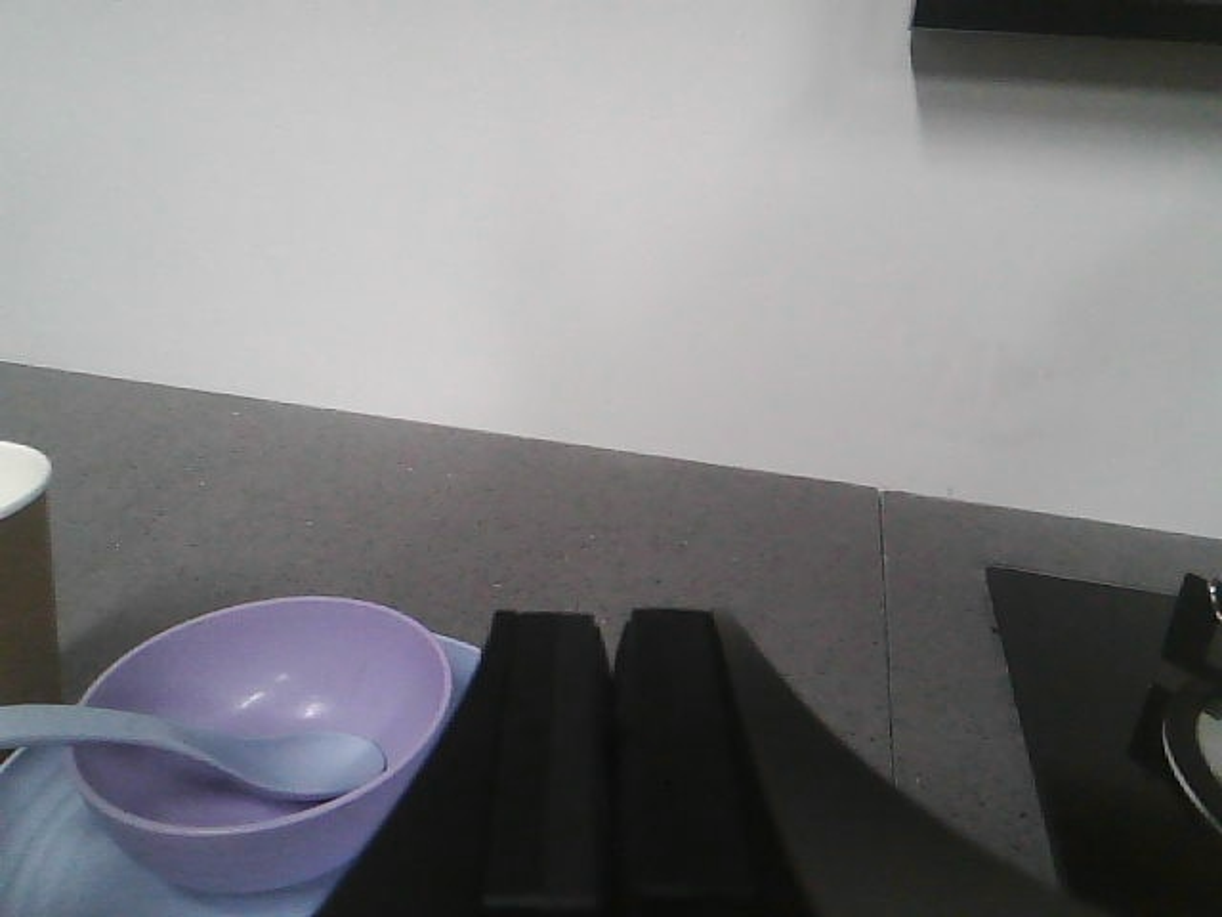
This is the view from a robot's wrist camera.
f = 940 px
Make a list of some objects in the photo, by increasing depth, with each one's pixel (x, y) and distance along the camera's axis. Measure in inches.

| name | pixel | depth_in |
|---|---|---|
| black cooktop | [1119, 841] | 15.1 |
| light blue spoon | [306, 765] | 15.2 |
| purple bowl | [279, 665] | 16.3 |

